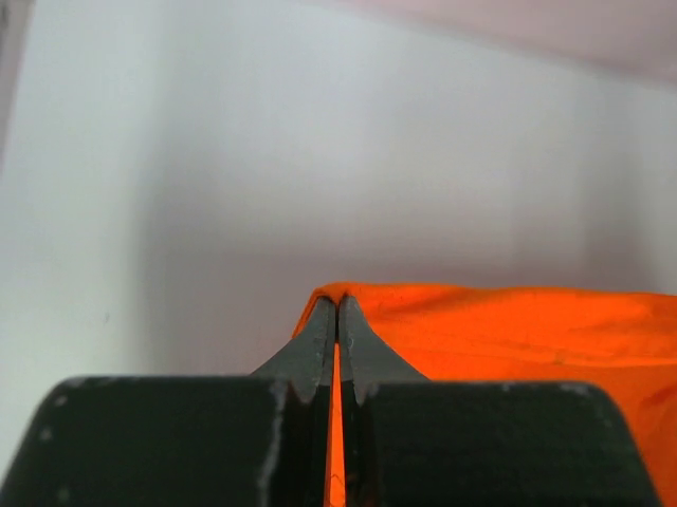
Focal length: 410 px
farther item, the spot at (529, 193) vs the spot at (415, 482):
the spot at (529, 193)
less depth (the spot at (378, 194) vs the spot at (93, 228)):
the spot at (93, 228)
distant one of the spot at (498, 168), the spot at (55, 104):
the spot at (498, 168)
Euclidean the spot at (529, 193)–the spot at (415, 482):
0.561 m
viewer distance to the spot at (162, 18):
0.438 m
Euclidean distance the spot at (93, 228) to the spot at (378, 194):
0.294 m
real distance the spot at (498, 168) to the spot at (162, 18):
0.426 m
